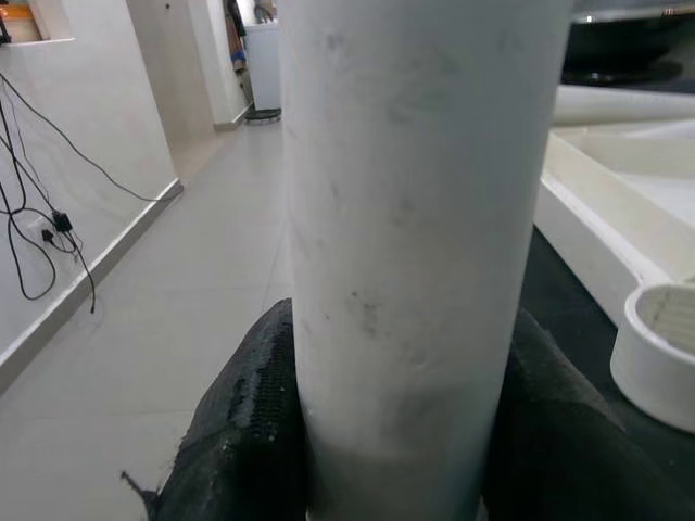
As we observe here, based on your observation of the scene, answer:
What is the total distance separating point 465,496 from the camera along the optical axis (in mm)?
65

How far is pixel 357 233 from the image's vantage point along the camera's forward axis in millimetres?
52

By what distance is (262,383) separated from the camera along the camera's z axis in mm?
64

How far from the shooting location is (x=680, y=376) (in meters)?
0.20

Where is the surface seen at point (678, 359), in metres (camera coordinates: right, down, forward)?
(0.156, 0.044, 0.203)

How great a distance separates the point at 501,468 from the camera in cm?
6.3

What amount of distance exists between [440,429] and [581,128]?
1.528 ft

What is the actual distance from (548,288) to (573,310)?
0.101 ft

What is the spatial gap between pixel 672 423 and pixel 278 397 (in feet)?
0.80

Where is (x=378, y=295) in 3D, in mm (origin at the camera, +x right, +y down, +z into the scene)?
(4, 4, 52)

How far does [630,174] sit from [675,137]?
0.07 m

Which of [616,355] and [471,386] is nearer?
[471,386]

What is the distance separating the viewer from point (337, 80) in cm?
5.1

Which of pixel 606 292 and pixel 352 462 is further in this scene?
pixel 606 292

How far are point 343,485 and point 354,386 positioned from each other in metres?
0.02

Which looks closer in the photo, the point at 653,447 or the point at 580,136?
the point at 653,447

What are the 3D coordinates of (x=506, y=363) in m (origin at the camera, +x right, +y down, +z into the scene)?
(0.023, 0.014, 0.063)

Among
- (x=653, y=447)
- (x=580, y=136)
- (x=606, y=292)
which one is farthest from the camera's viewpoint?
(x=580, y=136)

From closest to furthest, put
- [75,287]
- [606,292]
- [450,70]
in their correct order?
[450,70] → [606,292] → [75,287]

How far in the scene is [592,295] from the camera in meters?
0.32

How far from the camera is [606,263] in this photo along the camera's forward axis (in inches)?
11.83

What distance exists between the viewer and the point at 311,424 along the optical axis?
0.06m

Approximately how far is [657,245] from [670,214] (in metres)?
0.04
